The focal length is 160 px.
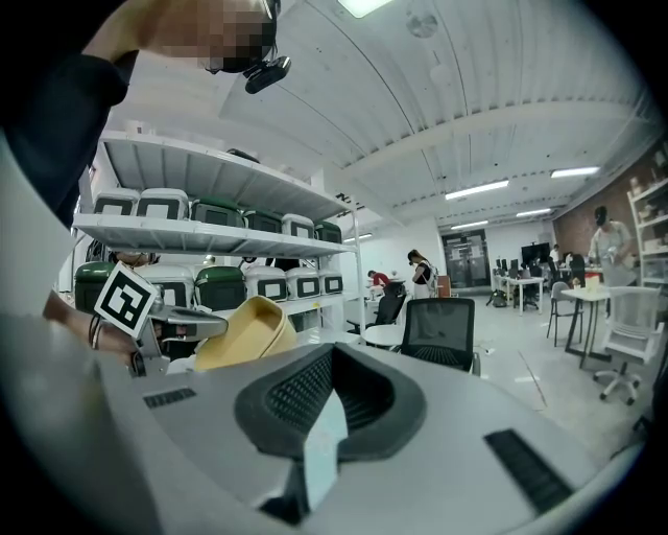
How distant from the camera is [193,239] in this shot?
693 mm

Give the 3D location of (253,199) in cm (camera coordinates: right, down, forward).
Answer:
(-65.5, -53.7, 115.3)

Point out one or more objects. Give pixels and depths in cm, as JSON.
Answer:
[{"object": "container", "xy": [245, 332], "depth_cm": 24.5}]

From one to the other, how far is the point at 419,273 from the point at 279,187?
7.921 ft

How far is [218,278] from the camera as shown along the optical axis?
2.436 feet

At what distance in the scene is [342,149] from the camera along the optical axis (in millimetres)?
1897

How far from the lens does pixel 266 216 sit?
38.58 inches

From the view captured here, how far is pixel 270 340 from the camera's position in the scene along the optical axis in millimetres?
190

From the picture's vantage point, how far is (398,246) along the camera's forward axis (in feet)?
15.520

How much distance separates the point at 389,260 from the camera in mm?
4891

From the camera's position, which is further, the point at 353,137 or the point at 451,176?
the point at 451,176

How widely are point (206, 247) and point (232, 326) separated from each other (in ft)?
3.321

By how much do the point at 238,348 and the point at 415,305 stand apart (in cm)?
116.7

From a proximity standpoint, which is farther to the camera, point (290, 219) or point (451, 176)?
point (451, 176)

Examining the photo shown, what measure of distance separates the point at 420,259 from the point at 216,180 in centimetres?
289.7

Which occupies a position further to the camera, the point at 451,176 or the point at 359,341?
the point at 451,176

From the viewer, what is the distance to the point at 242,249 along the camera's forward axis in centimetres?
106.0

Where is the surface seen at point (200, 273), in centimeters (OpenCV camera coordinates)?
(-72.0, 4.7, 70.8)
